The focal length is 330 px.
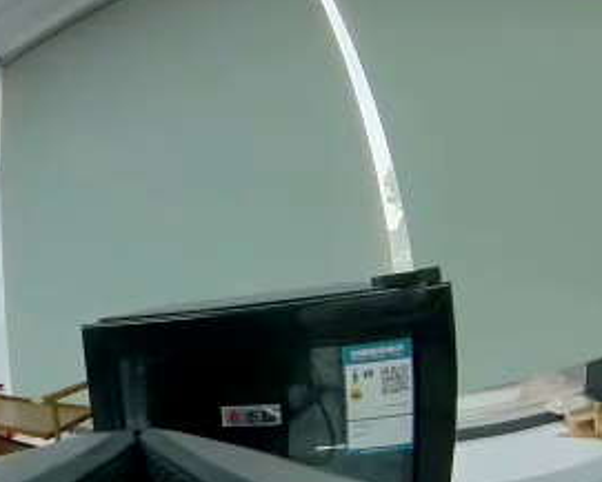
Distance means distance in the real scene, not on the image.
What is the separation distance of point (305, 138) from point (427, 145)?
386mm

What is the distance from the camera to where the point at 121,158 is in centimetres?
115.9

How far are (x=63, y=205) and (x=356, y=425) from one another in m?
1.355

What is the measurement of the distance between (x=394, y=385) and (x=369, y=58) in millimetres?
1139

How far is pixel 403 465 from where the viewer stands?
11.60 inches

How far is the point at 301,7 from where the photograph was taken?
3.942 feet

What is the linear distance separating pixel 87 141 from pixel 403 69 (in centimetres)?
120.5

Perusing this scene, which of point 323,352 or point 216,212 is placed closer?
point 323,352

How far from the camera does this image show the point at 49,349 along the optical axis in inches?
42.70

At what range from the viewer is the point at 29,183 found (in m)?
1.151

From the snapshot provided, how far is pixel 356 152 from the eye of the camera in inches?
45.58

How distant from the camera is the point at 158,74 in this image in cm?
119.0

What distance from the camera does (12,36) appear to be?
1133 millimetres

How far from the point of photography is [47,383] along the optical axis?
1074 mm

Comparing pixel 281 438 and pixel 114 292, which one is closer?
pixel 281 438

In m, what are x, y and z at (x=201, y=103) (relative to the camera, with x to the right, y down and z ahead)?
(-0.333, -0.514, 1.177)

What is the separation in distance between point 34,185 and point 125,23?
2.783 ft

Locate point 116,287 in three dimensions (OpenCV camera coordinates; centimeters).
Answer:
(-67.0, 17.3, 111.5)

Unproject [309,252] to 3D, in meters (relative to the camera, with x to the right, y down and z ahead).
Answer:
(0.029, 0.035, 1.135)

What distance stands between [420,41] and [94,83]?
1.267m

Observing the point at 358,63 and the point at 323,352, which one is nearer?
the point at 323,352
